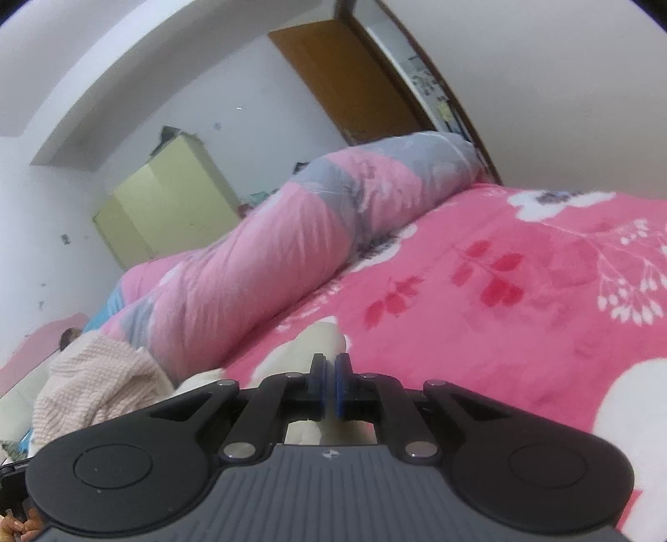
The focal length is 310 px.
Question: Let me know the depth of the spot at [271, 273]. (in m) A rough figure will do. Tell me briefly.
Answer: Maybe 0.7 m.

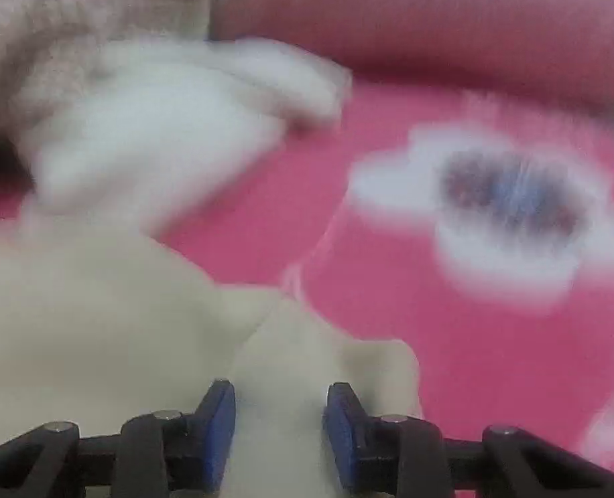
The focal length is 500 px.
Question: Let me know the depth of the spot at [423, 69]. (in m) A rough figure will do. Tell me briefly.
Answer: Maybe 0.6 m.

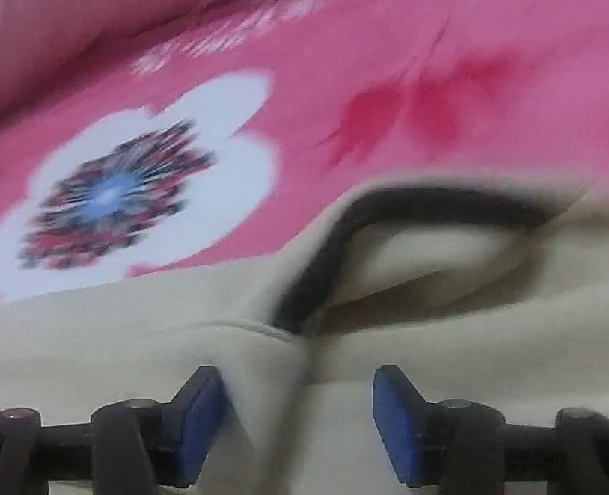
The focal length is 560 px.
Question: Let me know the depth of the spot at [48, 33]. (in m) A rough figure will do. Tell me briefly.
Answer: Maybe 0.5 m.

